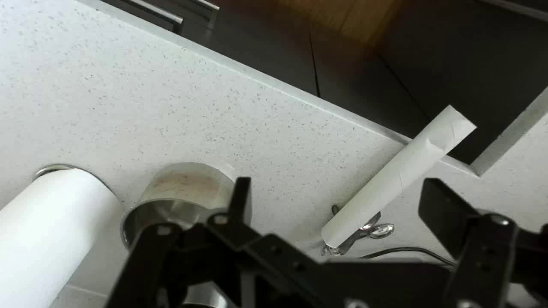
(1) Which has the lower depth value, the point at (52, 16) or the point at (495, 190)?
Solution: The point at (52, 16).
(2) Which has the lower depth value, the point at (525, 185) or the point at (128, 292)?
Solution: The point at (128, 292).
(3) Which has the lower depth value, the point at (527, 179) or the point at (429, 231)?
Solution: The point at (527, 179).
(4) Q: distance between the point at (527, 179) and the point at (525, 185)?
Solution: Approx. 12 mm.
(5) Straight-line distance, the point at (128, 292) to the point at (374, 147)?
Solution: Approx. 384 mm.
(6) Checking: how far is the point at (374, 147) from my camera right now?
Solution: Approx. 423 mm.
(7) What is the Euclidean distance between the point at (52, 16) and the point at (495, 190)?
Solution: Approx. 621 mm.
